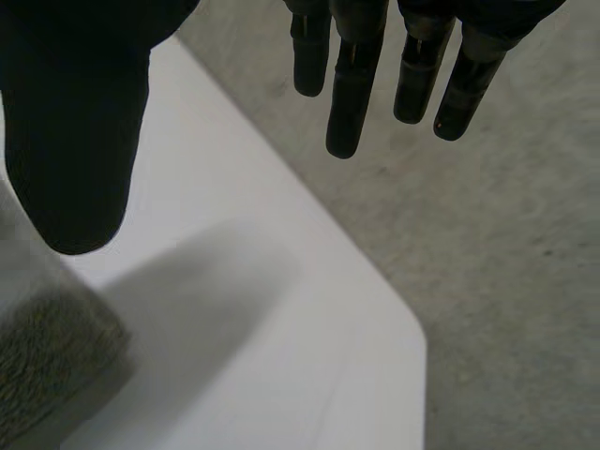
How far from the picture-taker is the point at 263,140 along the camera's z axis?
0.58 m

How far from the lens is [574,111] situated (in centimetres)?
44.1

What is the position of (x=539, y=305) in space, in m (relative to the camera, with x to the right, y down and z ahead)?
(0.348, 0.119, 0.524)

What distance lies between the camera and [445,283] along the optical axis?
0.56 m

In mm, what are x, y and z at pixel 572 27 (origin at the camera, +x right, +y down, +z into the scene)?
(313, -221, 416)

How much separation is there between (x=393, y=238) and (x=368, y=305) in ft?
0.38

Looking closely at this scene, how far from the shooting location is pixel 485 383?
23.39 inches

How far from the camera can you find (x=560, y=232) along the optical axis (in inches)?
19.13

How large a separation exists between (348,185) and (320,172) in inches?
1.90

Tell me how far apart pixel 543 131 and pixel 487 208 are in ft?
0.38

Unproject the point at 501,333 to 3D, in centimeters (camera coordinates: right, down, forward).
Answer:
(31.1, 17.0, 55.7)

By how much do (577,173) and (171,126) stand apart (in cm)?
50.2

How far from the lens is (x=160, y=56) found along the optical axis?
0.51 meters

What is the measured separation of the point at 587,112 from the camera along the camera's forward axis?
1.432ft

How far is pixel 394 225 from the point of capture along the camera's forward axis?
22.28 inches

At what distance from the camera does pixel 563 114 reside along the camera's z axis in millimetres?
445

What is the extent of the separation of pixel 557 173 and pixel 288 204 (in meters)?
0.35

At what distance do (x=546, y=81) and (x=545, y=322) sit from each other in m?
0.33
